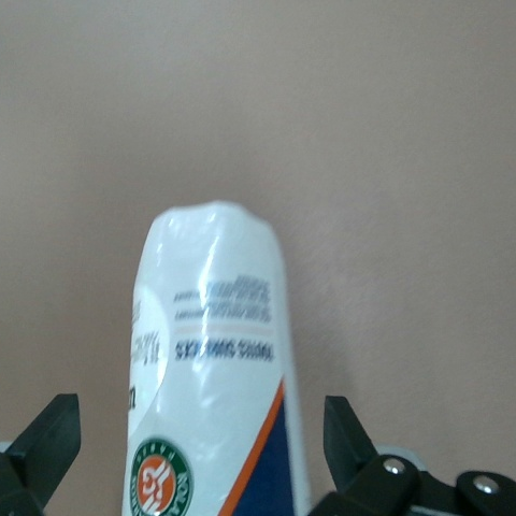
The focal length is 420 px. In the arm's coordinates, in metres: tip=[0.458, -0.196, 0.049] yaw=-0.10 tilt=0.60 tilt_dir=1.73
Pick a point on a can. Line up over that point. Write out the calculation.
Can: at (214, 355)
Going straight down, the gripper lands at: (201, 420)
Error right in the image ≈ 0.010 m
Error up in the image ≈ 0.019 m
Image right, in the arm's axes = (cos(yaw), sin(yaw)) = (cos(-0.10), sin(-0.10)) = (0.995, -0.100)
Image up, in the arm's axes = (-sin(yaw), cos(yaw)) = (0.100, 0.995)
Move = error right · image right + error up · image up = 0.010 · (0.995, -0.100) + 0.019 · (0.100, 0.995) = (0.012, 0.018) m
New position = tip + move = (0.458, -0.196) + (0.012, 0.018) = (0.470, -0.178) m
Distance to move = √(0.012² + 0.018²) = 0.022 m
Lined up to begin with (within 0.02 m)? 0.022 ≥ 0.02, so no
